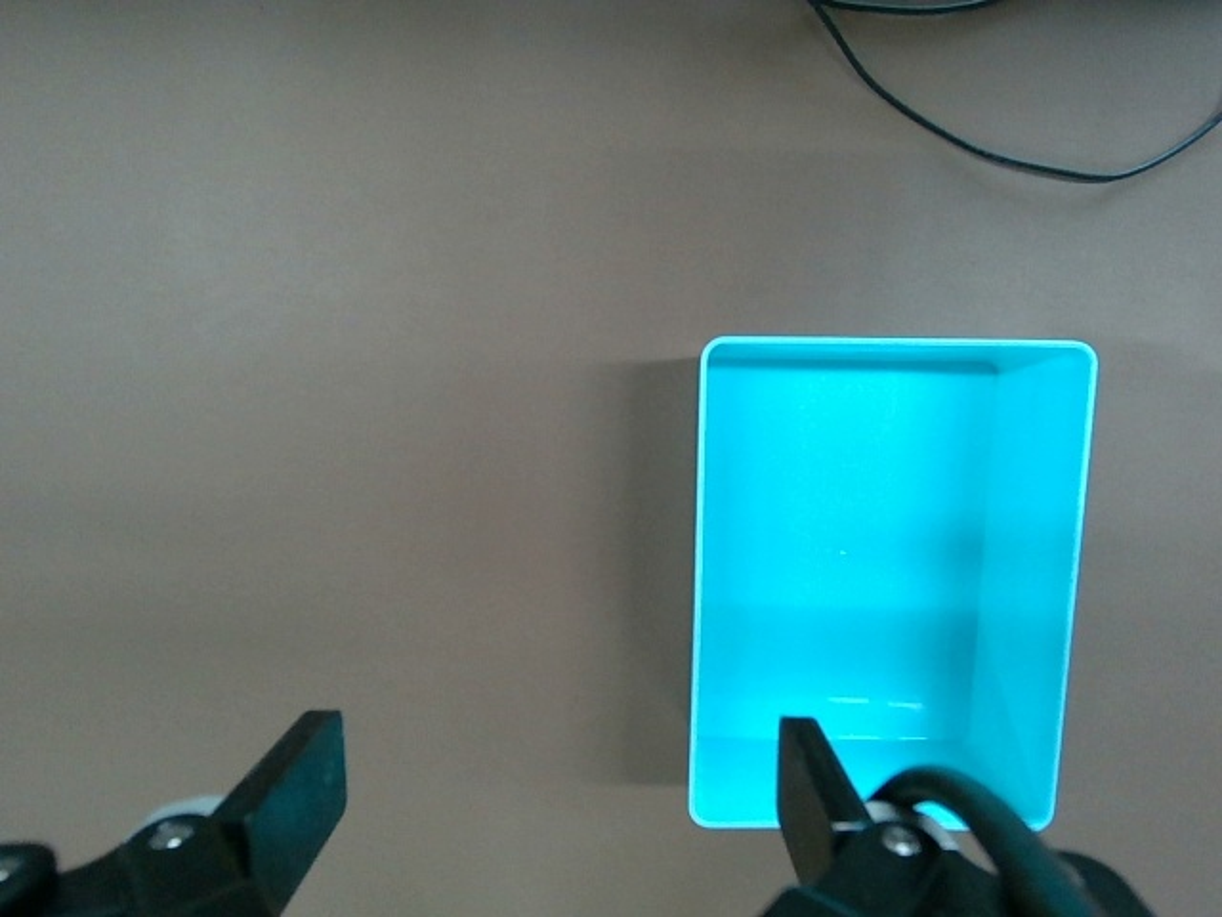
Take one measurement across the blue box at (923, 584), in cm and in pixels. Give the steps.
Actual size ≈ 25.1 cm
Edge pixels: (696, 578), (1074, 588)
Size in pixels = √((1074 - 696)² + (588 - 578)²) = 378 px
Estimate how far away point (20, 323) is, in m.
0.548
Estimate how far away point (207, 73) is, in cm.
52.4
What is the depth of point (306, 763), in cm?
13.2
